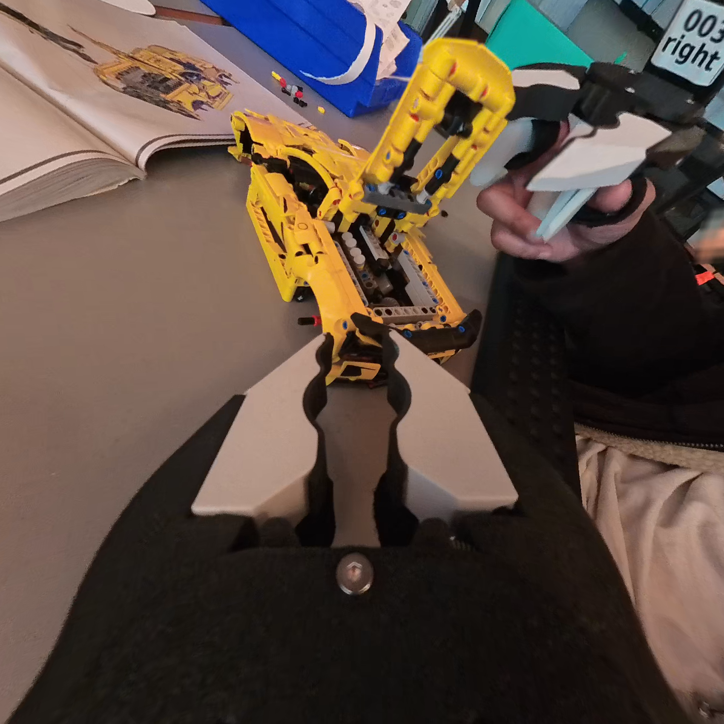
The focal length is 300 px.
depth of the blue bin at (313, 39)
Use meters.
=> 0.404 m
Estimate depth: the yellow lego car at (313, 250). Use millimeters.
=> 183 mm
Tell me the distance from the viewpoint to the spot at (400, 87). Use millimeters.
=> 504 mm
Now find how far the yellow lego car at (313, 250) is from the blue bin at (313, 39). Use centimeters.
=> 42.5 cm
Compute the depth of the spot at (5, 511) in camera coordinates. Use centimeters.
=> 10.5 cm
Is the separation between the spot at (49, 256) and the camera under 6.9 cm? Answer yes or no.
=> No
